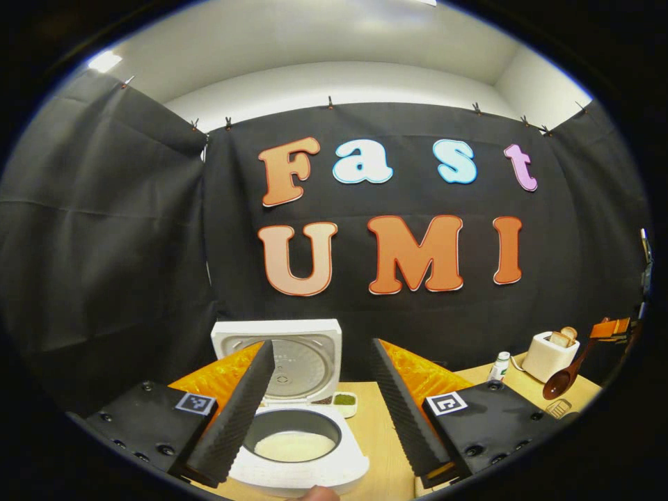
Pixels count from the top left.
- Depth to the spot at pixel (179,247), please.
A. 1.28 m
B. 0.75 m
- B. 0.75 m
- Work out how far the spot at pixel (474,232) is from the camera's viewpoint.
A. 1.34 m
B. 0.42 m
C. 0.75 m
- C. 0.75 m
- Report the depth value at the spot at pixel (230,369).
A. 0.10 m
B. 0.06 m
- A. 0.10 m
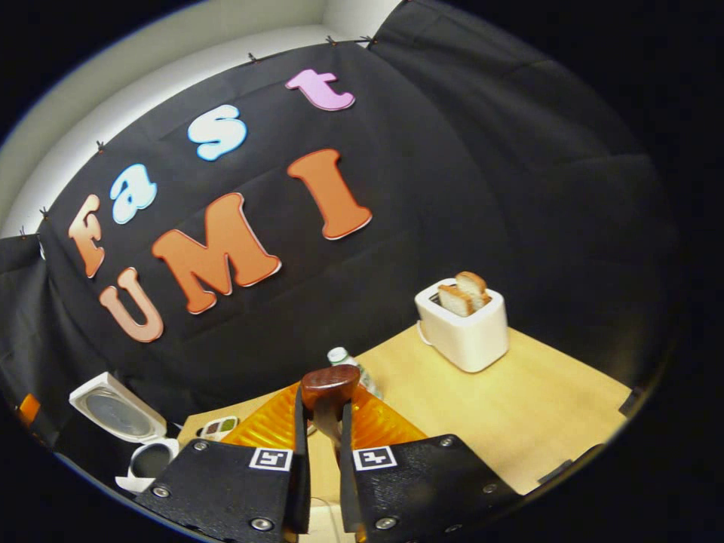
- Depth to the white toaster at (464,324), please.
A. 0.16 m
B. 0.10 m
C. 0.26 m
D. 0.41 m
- D. 0.41 m
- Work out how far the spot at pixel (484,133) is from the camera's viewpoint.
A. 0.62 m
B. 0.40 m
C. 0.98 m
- A. 0.62 m
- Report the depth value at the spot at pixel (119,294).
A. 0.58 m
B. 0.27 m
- A. 0.58 m
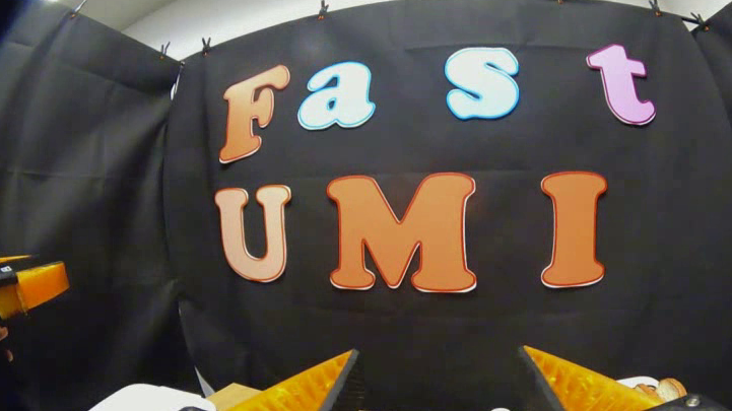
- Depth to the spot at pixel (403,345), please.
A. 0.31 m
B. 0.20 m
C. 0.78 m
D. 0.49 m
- C. 0.78 m
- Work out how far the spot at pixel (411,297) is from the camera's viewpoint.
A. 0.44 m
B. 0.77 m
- B. 0.77 m
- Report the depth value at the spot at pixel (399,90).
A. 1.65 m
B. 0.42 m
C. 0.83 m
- C. 0.83 m
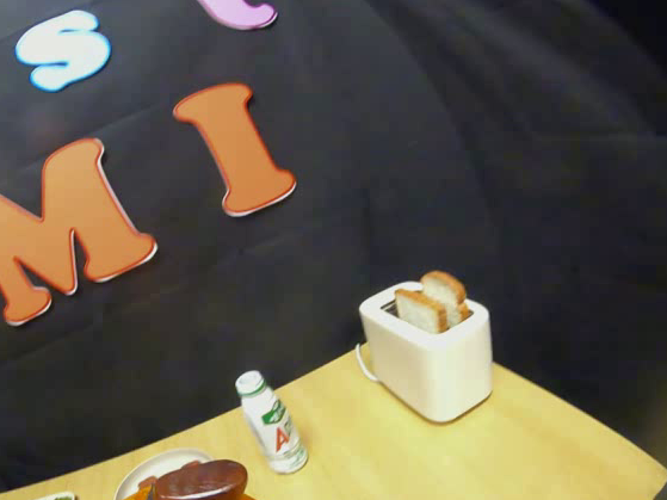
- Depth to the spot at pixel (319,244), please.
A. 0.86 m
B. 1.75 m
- A. 0.86 m
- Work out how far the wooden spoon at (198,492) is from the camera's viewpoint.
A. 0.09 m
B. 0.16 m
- A. 0.09 m
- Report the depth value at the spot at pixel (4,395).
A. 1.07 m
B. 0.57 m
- B. 0.57 m
